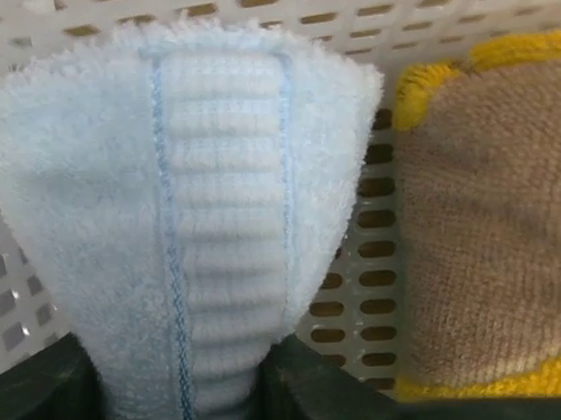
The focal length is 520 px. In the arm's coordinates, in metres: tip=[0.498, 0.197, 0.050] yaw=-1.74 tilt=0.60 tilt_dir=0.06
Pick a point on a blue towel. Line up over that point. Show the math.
Blue towel: pixel (172, 167)
Where the gripper would land: (187, 308)
Offset right in the picture ≈ 0.009 m (as if seen from straight overhead; perspective puts the point's pixel left of the landing spot)
Offset up in the picture ≈ 0.048 m
Picture right, in the arm's axes = (cos(yaw), sin(yaw)) = (cos(-1.74), sin(-1.74)) = (-0.168, -0.986)
Picture up, in the arm's axes = (-sin(yaw), cos(yaw)) = (0.986, -0.168)
Move = offset right × picture right + offset up × picture up = 0.009 × (-0.168, -0.986) + 0.048 × (0.986, -0.168) = (0.046, -0.017) m
Goal = tip + move = (0.498, 0.197) + (0.046, -0.017) = (0.544, 0.180) m
Distance to move = √(0.046² + (-0.017)²) = 0.049 m
Lined up before the move (within 0.02 m)? 0.049 ≥ 0.02, so no
